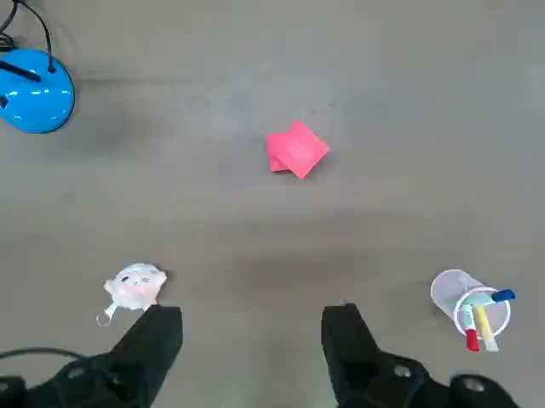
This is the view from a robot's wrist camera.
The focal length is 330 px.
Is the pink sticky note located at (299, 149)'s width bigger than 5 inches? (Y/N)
N
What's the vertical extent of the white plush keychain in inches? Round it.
roughly 3 inches
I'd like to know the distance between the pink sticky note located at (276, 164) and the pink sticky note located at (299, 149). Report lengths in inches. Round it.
roughly 2 inches
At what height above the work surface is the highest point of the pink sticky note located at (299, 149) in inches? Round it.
roughly 5 inches
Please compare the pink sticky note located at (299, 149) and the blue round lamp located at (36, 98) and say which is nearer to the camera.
the pink sticky note
